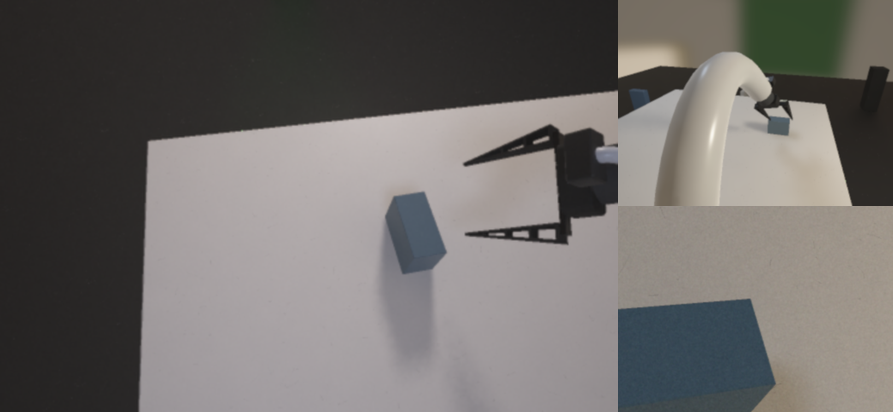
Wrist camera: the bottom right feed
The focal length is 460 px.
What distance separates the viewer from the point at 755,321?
0.221 meters

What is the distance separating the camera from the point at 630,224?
1.023 ft

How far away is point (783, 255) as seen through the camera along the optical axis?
1.111ft

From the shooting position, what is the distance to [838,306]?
329mm
